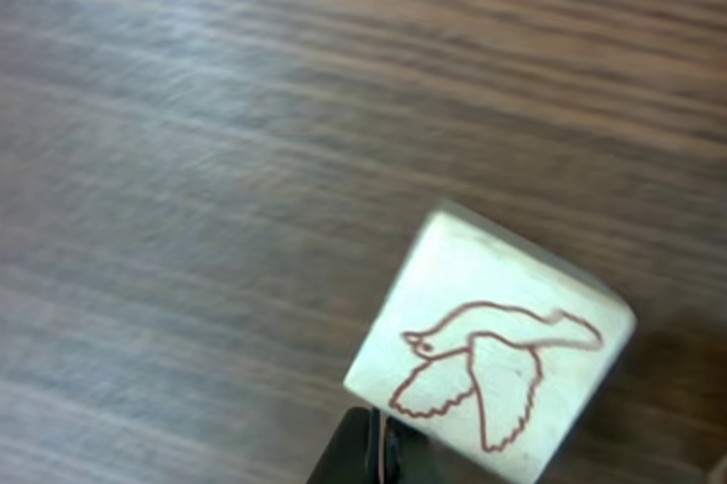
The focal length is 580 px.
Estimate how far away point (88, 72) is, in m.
0.117
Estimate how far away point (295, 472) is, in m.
0.119
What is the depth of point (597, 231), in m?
0.105
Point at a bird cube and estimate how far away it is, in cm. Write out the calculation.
Location: (495, 342)
Endpoints: (392, 290), (588, 399)
Size in pixels = √((588 - 392)² + (399 - 290)²) = 224 px
Actual size ≈ 3.0 cm
Distance = focal length × actual size / size in pixels = 580 × 3.0 / 224 = 7.8 cm
